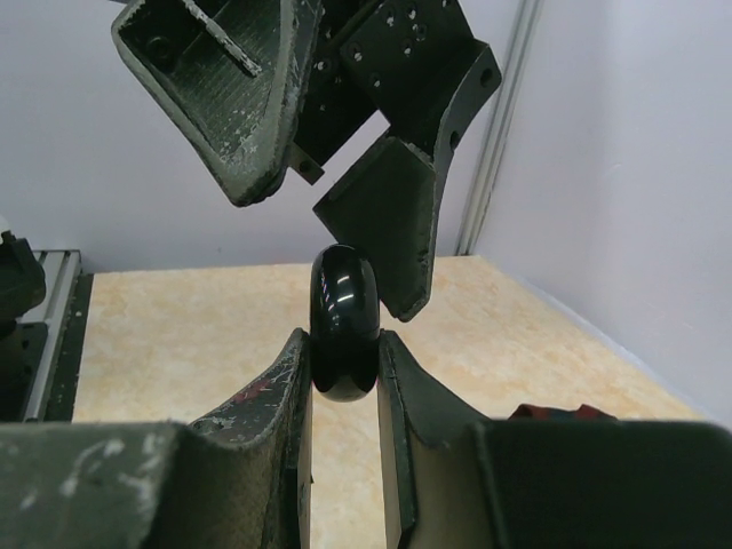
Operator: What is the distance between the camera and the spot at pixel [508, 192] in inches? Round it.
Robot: About 35 inches.
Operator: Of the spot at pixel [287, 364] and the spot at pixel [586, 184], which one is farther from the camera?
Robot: The spot at pixel [586, 184].
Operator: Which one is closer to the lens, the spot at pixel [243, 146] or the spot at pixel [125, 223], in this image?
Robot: The spot at pixel [243, 146].
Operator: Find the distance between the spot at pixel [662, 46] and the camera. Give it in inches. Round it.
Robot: About 24 inches.
